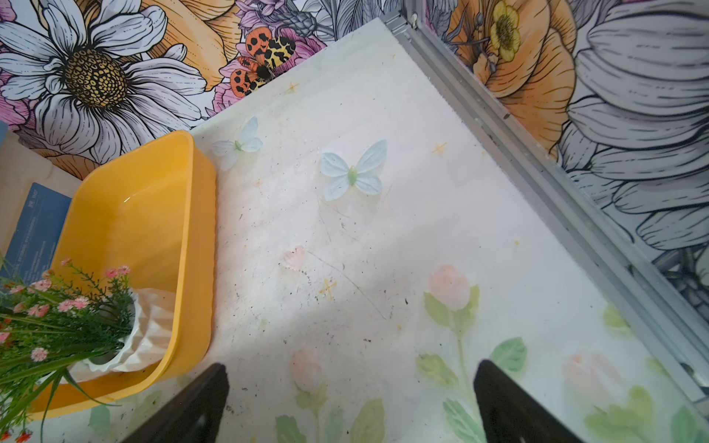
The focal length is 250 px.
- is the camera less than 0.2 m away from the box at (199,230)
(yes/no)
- No.
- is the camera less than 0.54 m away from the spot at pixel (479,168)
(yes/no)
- Yes.
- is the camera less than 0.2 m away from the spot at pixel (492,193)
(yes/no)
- No.
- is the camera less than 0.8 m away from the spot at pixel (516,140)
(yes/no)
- Yes.
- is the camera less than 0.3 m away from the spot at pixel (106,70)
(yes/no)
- No.
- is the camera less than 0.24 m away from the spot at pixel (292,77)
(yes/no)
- No.
